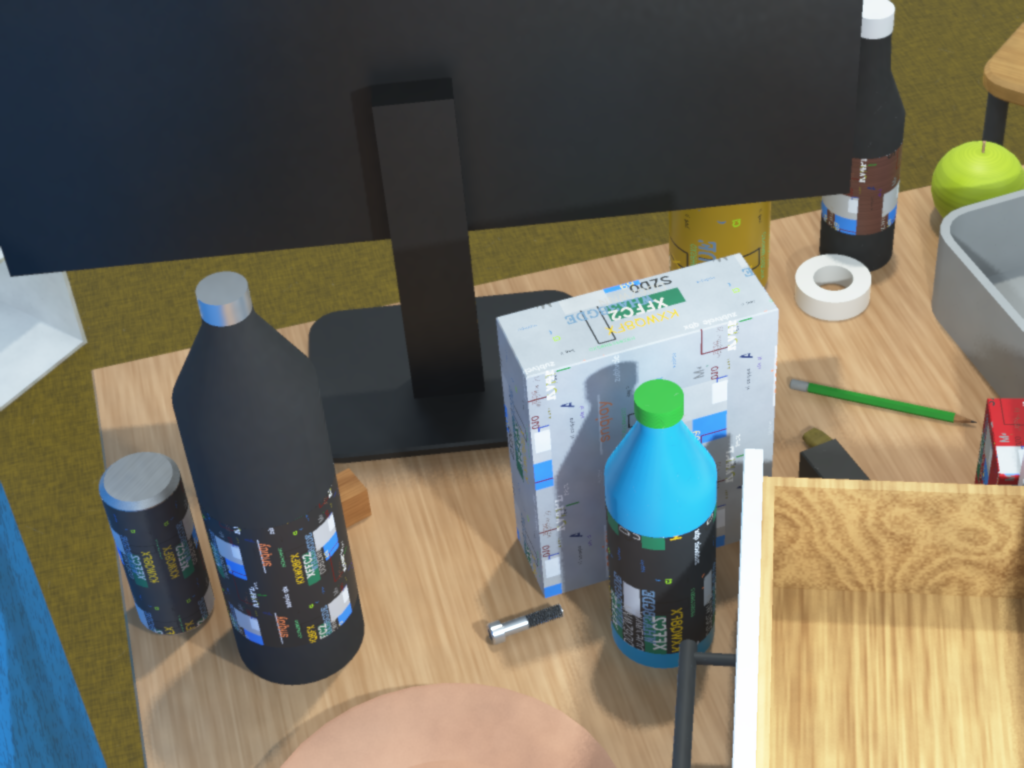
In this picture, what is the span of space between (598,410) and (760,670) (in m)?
0.20

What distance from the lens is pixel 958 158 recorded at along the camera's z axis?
1495mm

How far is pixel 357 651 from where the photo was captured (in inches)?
49.10

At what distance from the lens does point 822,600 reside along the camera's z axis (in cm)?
123.0

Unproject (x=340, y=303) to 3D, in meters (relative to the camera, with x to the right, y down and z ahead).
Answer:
(-0.266, -0.125, 2.842)

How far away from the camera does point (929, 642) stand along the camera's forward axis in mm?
1198

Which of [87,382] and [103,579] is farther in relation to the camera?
[87,382]

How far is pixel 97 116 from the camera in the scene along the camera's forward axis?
1.25m

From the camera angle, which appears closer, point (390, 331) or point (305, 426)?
point (305, 426)

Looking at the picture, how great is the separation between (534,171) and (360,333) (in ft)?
0.79

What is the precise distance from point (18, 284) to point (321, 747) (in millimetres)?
1811

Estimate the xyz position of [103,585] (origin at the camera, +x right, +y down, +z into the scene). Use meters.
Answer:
(-0.545, 0.269, 2.449)

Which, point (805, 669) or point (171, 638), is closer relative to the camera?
point (805, 669)

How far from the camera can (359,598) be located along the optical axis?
1244 mm

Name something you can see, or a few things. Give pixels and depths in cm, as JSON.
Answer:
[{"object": "bottle", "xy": [267, 490], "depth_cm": 110.3}]

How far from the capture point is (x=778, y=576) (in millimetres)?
1232

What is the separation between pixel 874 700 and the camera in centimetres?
116.7

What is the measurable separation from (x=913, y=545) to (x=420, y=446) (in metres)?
0.38
